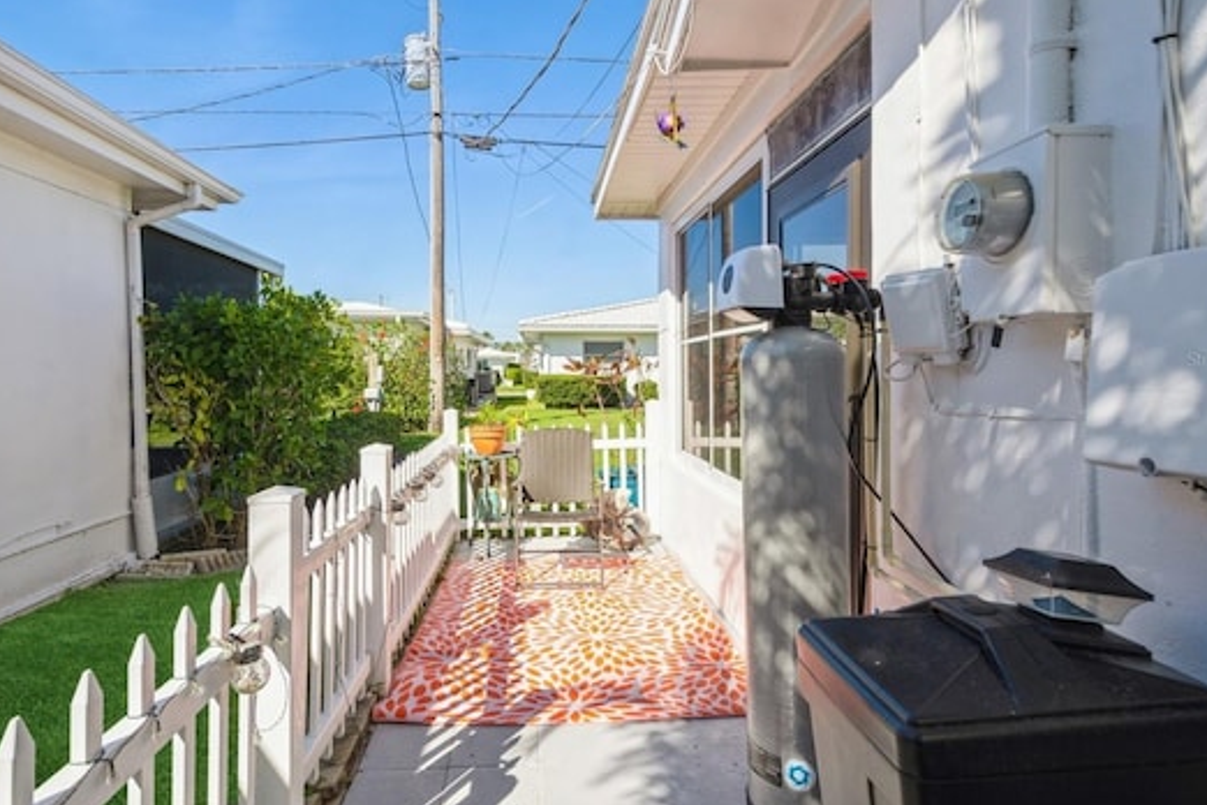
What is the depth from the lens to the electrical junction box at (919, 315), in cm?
186.3
